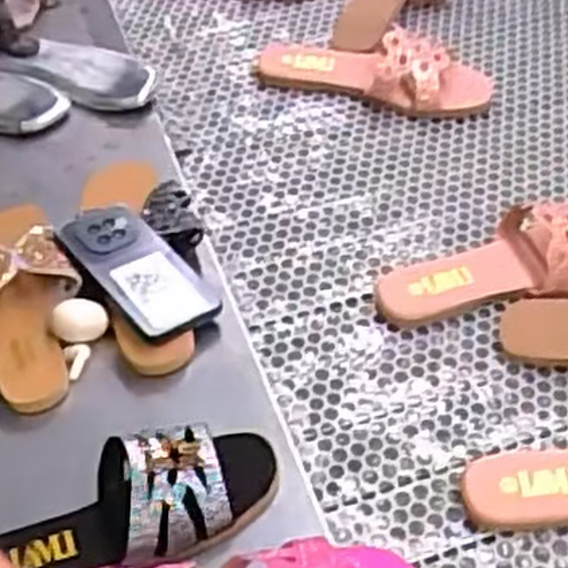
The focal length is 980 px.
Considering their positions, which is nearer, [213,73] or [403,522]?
[403,522]

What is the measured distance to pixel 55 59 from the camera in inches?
45.31

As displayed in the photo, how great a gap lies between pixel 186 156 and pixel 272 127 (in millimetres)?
101

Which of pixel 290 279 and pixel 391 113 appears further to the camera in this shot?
pixel 391 113

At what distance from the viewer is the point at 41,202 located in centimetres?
102.6

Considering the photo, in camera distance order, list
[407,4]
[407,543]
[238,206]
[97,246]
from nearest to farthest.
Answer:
[407,543]
[97,246]
[238,206]
[407,4]

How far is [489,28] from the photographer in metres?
1.138

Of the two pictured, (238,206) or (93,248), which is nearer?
(93,248)

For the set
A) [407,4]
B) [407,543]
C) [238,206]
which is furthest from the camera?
[407,4]

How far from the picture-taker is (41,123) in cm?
108.3

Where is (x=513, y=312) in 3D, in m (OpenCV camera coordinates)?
(0.202, 0.025, 0.852)

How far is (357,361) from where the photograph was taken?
0.850 meters

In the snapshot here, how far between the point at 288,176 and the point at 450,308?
24.6 centimetres

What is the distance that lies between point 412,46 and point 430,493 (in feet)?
1.770

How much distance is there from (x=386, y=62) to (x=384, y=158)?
0.364ft

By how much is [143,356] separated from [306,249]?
206 millimetres

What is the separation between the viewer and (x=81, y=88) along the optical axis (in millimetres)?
1123

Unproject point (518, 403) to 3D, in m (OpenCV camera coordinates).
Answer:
(0.194, 0.098, 0.799)

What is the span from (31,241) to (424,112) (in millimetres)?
433

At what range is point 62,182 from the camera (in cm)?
102.9

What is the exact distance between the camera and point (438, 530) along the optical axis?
730mm

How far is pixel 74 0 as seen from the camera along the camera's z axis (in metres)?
1.276

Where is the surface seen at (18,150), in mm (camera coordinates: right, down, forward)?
(-290, -146, 1076)
